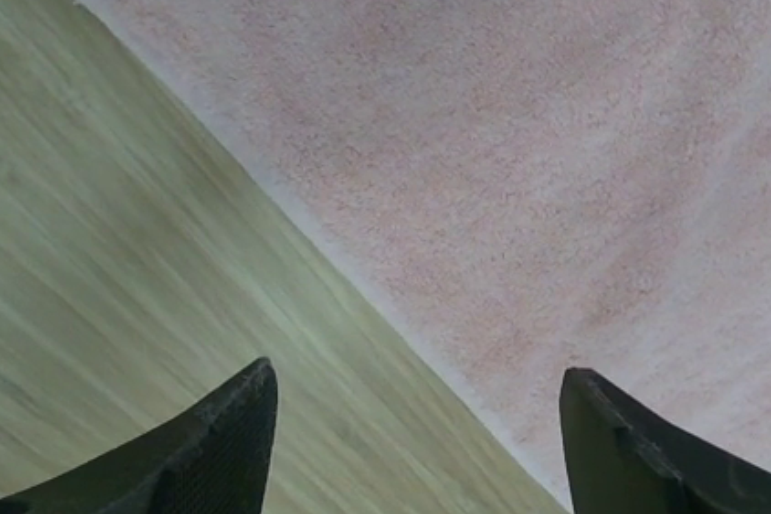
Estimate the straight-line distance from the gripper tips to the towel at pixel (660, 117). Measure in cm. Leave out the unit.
14
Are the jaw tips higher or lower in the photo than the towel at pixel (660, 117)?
lower
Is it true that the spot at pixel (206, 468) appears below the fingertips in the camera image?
yes
